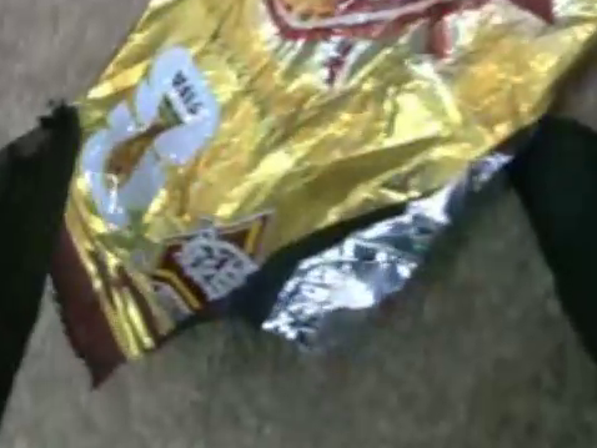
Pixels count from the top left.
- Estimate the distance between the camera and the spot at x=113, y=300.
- Around 13.5 cm.
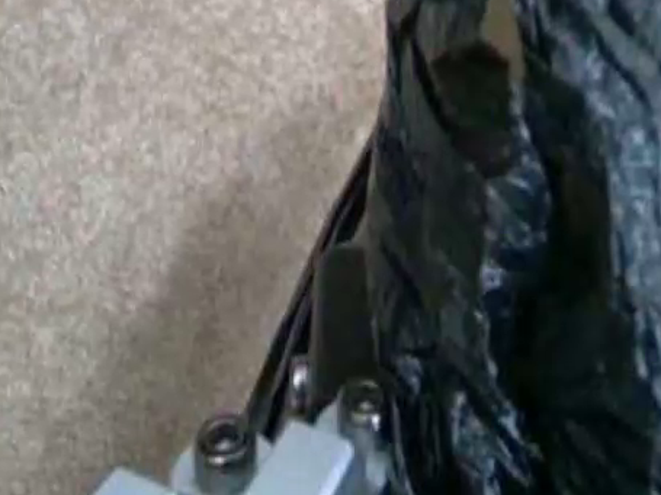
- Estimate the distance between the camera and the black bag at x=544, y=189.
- Around 8.7 cm.
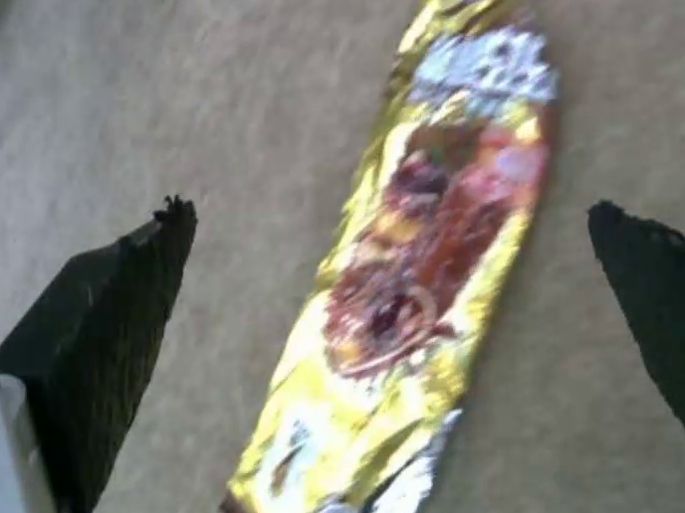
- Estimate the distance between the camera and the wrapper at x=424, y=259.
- Around 19.4 cm.
